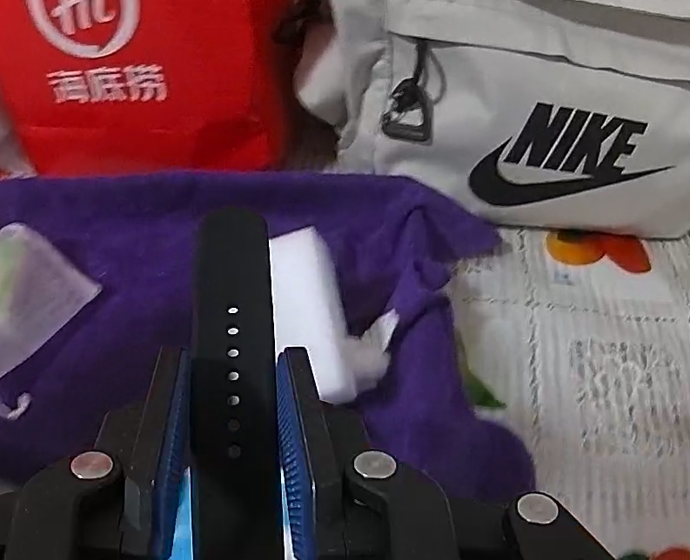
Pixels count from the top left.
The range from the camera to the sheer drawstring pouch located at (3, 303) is 27.3 centimeters.
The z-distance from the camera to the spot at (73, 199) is 34.2 centimeters.
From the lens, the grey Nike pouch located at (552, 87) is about 28.8 centimeters away.
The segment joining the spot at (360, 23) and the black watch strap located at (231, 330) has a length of 24.8 centimeters.
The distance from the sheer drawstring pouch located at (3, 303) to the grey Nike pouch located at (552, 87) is 35.4 centimeters.
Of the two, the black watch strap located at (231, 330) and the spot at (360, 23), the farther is the spot at (360, 23).
